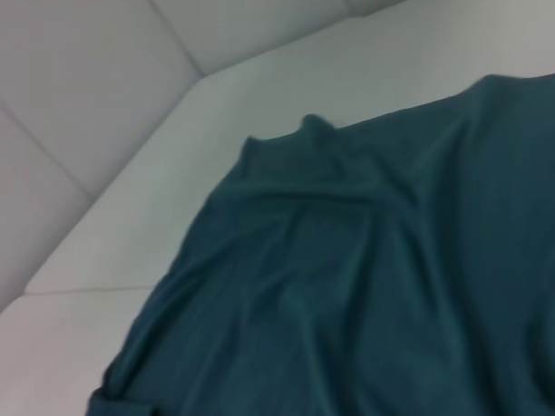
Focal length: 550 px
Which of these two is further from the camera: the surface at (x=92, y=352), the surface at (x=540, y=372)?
the surface at (x=92, y=352)
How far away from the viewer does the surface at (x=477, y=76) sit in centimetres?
about 59.3 centimeters
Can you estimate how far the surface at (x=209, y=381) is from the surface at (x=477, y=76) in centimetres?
about 41.5 centimeters
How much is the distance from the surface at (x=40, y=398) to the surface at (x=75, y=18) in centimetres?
about 66.1 centimeters
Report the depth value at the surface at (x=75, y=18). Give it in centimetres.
about 96.3 centimeters
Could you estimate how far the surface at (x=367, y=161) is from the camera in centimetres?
about 57.3 centimeters
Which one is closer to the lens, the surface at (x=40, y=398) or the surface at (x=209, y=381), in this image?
the surface at (x=209, y=381)
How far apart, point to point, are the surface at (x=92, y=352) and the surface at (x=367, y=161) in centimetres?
about 35.3 centimeters
